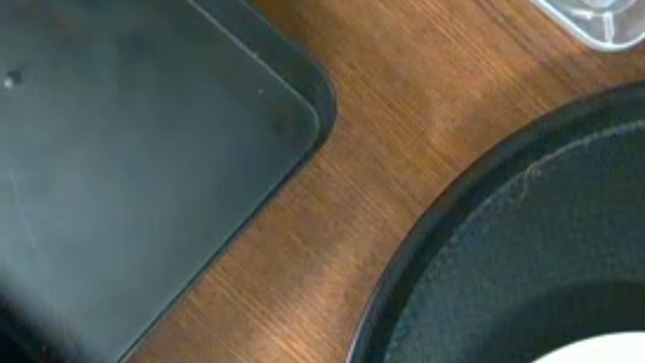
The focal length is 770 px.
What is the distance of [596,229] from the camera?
0.346m

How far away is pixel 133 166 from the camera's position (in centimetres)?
36.3

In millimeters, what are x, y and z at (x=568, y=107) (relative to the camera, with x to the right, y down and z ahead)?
(114, -34, 343)

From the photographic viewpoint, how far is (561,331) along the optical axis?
341 mm

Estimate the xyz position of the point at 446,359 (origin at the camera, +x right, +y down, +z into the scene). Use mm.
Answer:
(57, 81, 343)

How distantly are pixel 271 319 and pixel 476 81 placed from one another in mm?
147

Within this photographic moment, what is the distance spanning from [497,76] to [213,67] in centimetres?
13.5

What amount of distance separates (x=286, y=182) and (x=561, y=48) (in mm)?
148

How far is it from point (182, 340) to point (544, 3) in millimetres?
232

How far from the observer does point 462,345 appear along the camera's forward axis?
0.343 metres

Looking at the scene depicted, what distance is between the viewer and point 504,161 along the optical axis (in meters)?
0.341

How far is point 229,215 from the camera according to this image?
0.357 meters

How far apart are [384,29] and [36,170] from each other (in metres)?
0.173

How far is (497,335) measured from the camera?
343mm

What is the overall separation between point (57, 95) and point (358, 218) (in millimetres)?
150

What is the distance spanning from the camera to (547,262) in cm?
34.5

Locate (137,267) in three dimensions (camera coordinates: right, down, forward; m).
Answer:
(-0.081, 0.039, 0.357)

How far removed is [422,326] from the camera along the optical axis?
0.345 meters
